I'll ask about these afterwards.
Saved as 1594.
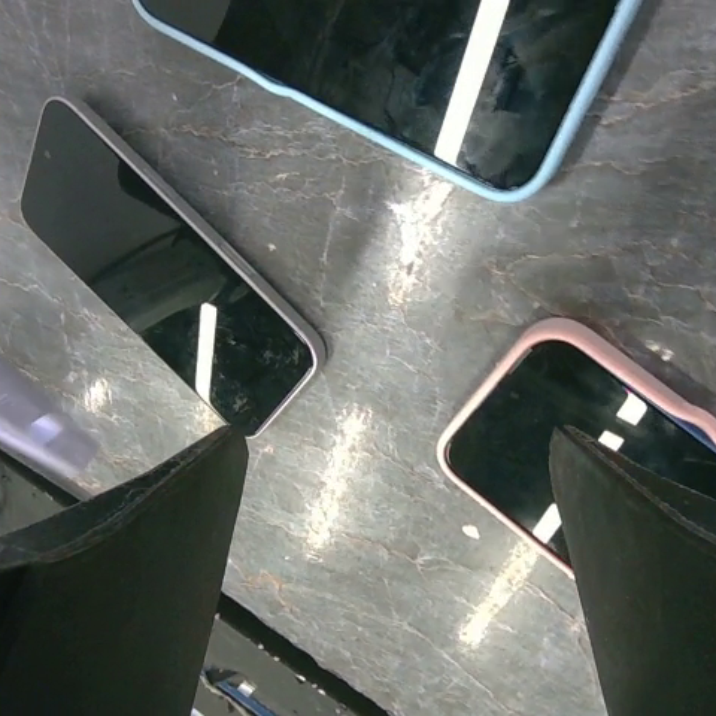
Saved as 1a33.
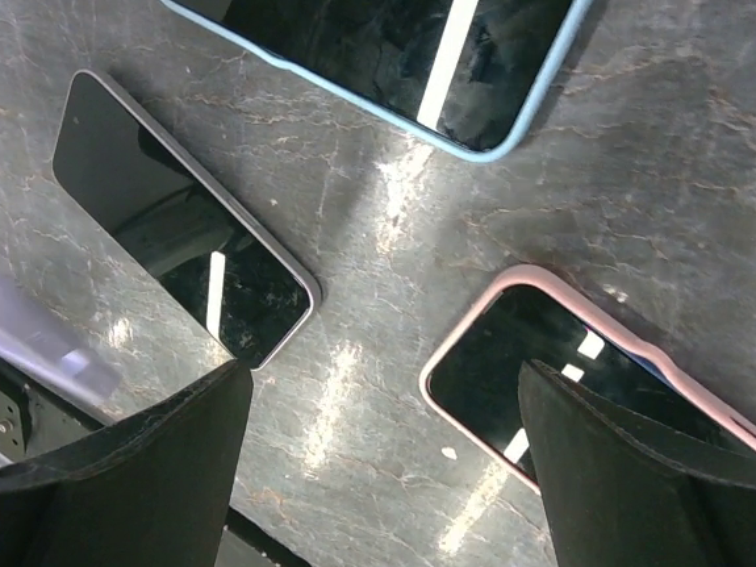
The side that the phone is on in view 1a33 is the left.
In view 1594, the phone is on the left.
